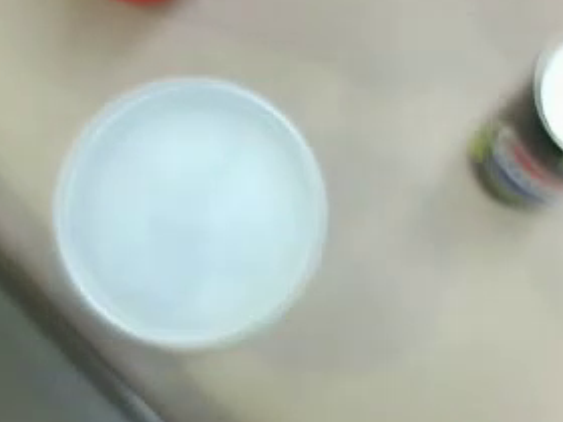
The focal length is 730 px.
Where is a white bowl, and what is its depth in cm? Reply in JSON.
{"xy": [192, 212], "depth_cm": 34.7}
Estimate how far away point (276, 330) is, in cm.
33.7
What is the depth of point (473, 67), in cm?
34.0
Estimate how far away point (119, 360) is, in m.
0.344
